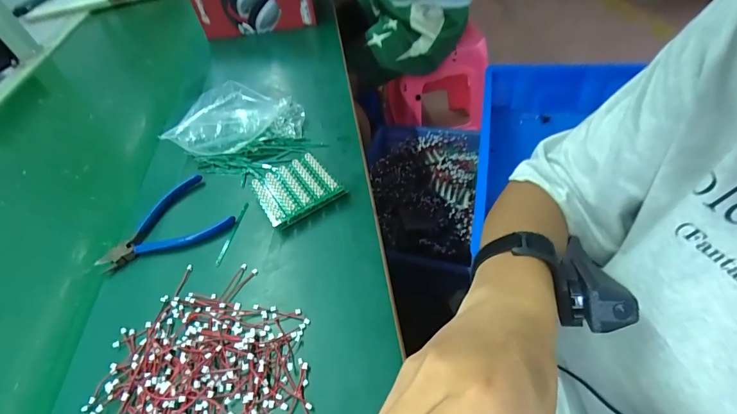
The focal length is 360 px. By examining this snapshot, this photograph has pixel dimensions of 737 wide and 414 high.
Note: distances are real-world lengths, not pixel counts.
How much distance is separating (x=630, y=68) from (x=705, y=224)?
978mm

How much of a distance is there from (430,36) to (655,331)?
109.4cm

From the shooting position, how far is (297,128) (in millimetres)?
519

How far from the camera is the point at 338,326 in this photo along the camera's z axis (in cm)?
32.6

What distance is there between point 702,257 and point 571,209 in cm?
10.5

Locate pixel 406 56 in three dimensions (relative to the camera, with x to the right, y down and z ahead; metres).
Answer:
(0.117, -0.468, 1.121)

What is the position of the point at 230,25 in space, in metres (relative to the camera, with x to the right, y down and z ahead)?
(-0.300, -0.397, 0.786)

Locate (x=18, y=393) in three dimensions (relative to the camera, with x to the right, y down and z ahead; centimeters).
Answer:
(-31.8, 16.9, 32.7)

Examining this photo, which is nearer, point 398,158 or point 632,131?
point 632,131

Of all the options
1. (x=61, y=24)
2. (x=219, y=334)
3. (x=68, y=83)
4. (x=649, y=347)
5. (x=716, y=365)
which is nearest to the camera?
(x=716, y=365)

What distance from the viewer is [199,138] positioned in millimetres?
526

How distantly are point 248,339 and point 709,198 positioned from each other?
1.146 ft

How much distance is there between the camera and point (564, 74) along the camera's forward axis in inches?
40.08

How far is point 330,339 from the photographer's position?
31.8 centimetres

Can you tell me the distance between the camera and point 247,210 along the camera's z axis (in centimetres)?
43.1

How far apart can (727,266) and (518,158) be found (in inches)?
36.16

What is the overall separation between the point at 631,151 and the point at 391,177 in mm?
685

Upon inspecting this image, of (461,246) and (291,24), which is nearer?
(291,24)

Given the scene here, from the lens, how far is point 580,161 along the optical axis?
310 mm

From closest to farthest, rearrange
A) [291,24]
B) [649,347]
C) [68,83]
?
[649,347]
[291,24]
[68,83]

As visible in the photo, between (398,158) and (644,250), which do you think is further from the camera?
(398,158)

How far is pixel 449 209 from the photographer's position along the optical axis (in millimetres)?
899

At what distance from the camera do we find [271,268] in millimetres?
371
